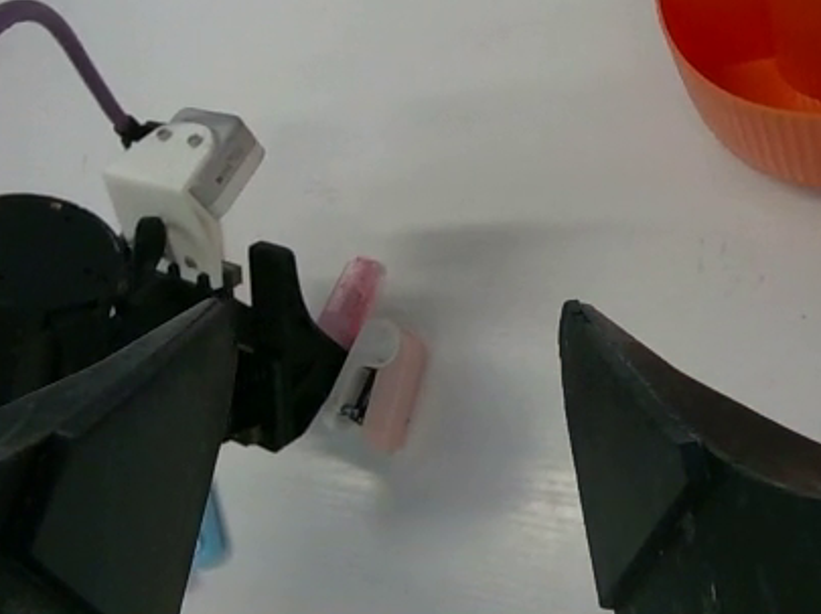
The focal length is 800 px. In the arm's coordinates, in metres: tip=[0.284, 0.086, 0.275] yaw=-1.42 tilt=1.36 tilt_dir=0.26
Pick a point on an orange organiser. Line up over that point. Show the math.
Orange organiser: pixel (793, 59)
Spot straight below the gripper: (688, 487)
Gap right in the image ≈ 0.081 m
Gap up in the image ≈ 0.169 m
Image right, in the arm's axes = (cos(yaw), sin(yaw)) = (cos(-1.42), sin(-1.42)) = (0.150, -0.989)
Image up, in the arm's axes = (-sin(yaw), cos(yaw)) = (0.989, 0.150)
Move = gap right * image right + gap up * image up = 0.081 * (0.150, -0.989) + 0.169 * (0.989, 0.150) = (0.179, -0.055) m
Goal = tip + move = (0.284, 0.086) + (0.179, -0.055) = (0.463, 0.031) m
Distance to move = sqrt(0.179^2 + (-0.055)^2) = 0.187 m
Lined up before the move (within 0.02 m)? 0.187 >= 0.02, so no
